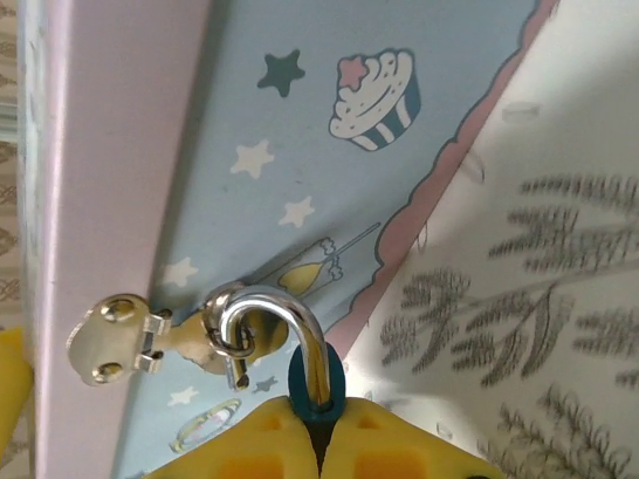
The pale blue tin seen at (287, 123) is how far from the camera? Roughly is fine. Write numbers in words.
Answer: Seven centimetres
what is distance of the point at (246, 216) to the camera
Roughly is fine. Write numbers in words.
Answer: Eight centimetres
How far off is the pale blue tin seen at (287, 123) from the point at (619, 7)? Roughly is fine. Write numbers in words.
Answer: Five centimetres
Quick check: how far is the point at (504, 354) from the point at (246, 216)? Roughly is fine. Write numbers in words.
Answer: Six centimetres
